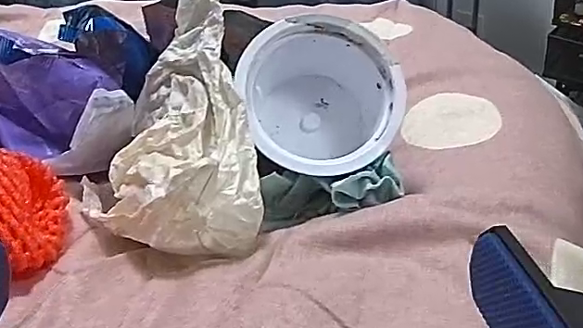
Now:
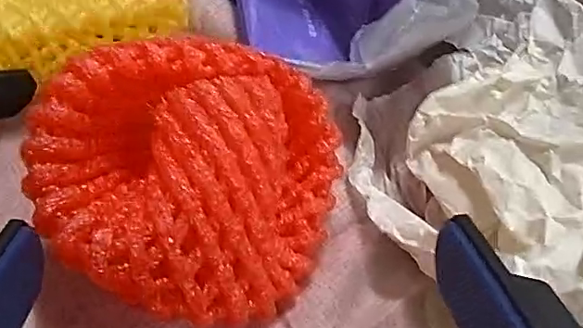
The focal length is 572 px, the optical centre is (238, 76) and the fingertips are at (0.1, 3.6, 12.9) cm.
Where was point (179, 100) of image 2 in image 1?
out of view
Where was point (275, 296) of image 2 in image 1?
[41, 253]
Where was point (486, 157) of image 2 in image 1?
[142, 164]
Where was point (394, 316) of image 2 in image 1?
[121, 259]
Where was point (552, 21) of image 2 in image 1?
[179, 93]
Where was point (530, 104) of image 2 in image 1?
[167, 135]
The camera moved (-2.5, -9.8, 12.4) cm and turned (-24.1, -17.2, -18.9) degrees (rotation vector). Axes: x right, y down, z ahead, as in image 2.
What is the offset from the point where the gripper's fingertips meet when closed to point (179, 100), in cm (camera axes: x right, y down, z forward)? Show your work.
Same point in image 1: out of view, so can't triangulate
Depth by eye ≈ 13.2 cm
Right of the camera = (x - centre x) · depth / focal length = (179 - 238) · 13.2 / 572 = -1.4 cm
Down from the camera = (y - centre y) · depth / focal length = (100 - 76) · 13.2 / 572 = 0.6 cm
From the fingertips = (right, down, depth) - fingertips = (-1.4, 0.6, 13.2) - (0.1, 3.6, 12.9) = (-1.5, -3.0, 0.3) cm
Between the fingers? no
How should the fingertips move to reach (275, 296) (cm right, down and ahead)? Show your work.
Same point in image 1: (41, 253)
Lens distortion: large, but it mostly cancels out here
Without the rotation = (41, 253) rotated by (24.1, 17.2, 18.9) degrees = (217, -34)
Parallax in y = -34 - 296 = -330 px
Pixels from centre = -34 - 76 = -110 px
Depth = (focal length · move down - pixels from centre · move ahead) / parallax = (572 · (-9.8) - (-110) · 12.4) / (-330) = (-5605.6 - (-1364)) / (-330) = -4241.6 / (-330) = 12.9 cm
Right of the camera ≈ 0.9 cm
Down from the camera ≈ 5.2 cm
From the fingertips = (right, down, depth) - fingertips = (0.9, 5.2, 12.9) - (0.1, 3.6, 12.9) = (0.8, 1.6, 0.0) cm
Between the fingers? maybe
